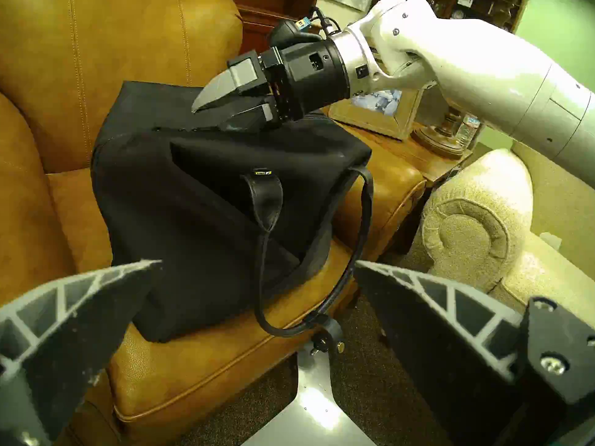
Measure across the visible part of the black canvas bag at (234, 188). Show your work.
Real span ~ 35.4 cm
Edges: (105, 222), (370, 154)
Span in the image = sqrt((370 - 105)**2 + (222 - 154)**2) = 274 px
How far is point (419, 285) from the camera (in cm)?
7.9
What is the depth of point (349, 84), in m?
0.323
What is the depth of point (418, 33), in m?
0.279
